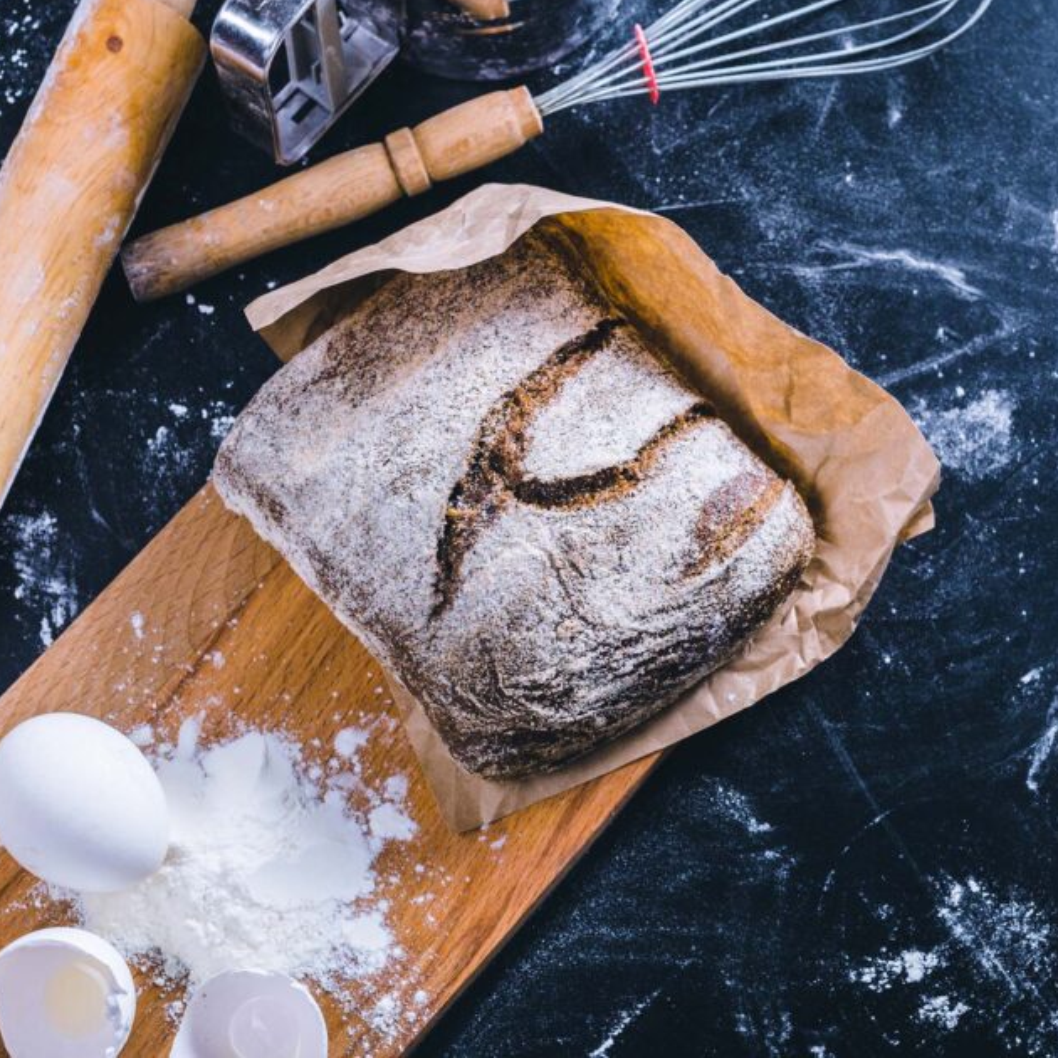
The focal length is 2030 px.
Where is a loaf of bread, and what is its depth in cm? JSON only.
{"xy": [514, 508], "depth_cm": 56.1}
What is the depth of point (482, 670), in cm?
56.4
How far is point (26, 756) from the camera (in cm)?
55.0
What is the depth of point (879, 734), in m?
0.636
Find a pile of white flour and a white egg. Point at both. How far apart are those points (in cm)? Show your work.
Pile of white flour: at (261, 869), depth ≈ 58.9 cm
White egg: at (76, 805), depth ≈ 55.0 cm
Gap in the image plane ≈ 4.7 cm
Depth gap = 58.9 − 55.0 = 3.9 cm
Total distance = √(gap in the image plane² + depth gap²) = √(4.7² + 3.9²) = 6.1 cm
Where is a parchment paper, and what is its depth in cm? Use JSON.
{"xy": [739, 382], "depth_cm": 60.4}
